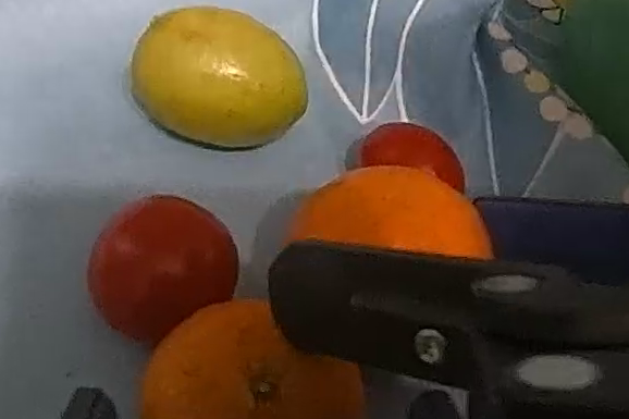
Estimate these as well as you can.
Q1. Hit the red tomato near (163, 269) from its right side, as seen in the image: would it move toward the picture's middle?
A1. no

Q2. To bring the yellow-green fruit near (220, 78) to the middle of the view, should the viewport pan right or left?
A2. left

